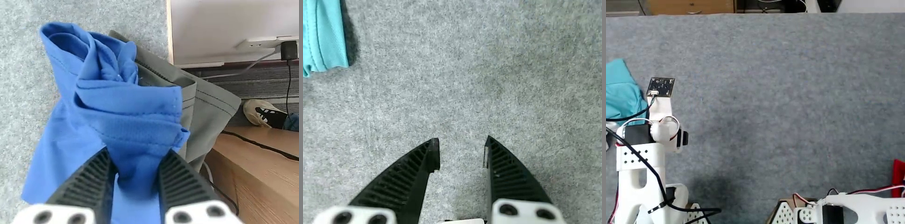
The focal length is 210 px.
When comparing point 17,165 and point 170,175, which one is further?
point 17,165

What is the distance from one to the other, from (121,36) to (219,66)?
827 millimetres

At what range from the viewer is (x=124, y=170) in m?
0.114

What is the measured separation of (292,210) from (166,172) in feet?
0.579

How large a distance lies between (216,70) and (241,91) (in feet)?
0.491

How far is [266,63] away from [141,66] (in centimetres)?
91.6

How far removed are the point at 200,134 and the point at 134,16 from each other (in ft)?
0.515

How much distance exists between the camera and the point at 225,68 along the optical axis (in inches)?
38.22

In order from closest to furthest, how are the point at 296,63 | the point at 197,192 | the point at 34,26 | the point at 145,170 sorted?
the point at 197,192, the point at 145,170, the point at 34,26, the point at 296,63

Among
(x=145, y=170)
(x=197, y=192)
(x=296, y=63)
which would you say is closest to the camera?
(x=197, y=192)

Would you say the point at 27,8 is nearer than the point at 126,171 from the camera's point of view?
No

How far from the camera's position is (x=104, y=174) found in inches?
3.89

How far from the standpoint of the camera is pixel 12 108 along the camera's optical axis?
242mm

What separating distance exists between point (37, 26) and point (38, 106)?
90mm

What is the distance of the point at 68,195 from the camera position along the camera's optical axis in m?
0.083

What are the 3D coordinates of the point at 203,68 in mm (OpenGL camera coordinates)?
(263, 188, -983)

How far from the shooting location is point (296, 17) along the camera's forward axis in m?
0.555

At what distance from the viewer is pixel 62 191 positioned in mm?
84

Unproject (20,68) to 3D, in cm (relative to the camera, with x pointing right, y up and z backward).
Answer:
(-14.2, 4.6, -23.9)

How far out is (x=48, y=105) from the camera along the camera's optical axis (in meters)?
0.239

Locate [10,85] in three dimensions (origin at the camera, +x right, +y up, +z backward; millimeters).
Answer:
(-154, 27, -241)

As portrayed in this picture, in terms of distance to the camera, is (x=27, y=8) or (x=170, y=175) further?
(x=27, y=8)

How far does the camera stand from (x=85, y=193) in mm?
86
